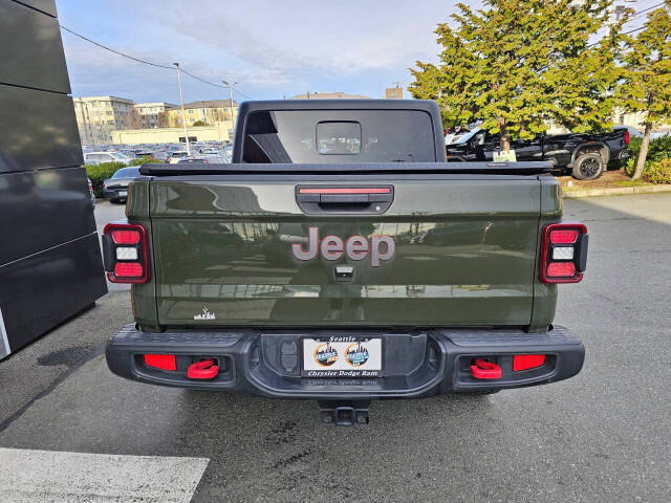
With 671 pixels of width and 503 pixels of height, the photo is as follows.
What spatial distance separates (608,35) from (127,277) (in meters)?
15.1

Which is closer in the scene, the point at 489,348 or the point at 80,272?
the point at 489,348

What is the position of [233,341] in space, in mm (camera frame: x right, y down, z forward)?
(-490, 429, 2068)

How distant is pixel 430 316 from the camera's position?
6.88 feet

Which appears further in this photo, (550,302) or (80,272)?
(80,272)

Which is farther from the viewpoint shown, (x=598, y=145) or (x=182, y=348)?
(x=598, y=145)

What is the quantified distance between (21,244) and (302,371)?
345 cm

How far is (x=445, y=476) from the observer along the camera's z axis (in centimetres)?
230

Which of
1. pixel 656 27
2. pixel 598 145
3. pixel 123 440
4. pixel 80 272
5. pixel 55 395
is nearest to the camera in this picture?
pixel 123 440

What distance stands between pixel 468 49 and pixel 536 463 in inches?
528

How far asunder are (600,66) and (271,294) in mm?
13739

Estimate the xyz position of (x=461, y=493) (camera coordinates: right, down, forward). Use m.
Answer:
(0.64, 1.22, 2.18)

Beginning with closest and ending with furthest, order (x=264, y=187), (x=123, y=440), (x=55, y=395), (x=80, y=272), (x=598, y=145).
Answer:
(x=264, y=187) → (x=123, y=440) → (x=55, y=395) → (x=80, y=272) → (x=598, y=145)

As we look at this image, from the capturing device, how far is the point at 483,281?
206cm

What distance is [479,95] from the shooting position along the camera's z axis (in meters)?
13.2

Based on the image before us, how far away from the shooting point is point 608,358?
3.59 metres

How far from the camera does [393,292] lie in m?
2.05

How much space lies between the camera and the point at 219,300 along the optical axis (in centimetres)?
208

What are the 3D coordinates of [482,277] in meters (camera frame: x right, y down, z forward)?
(0.70, 0.12, 2.05)

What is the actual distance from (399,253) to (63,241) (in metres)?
4.15

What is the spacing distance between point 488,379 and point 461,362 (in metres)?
0.15

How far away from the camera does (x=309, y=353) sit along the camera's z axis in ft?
6.99

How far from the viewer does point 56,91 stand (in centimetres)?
465
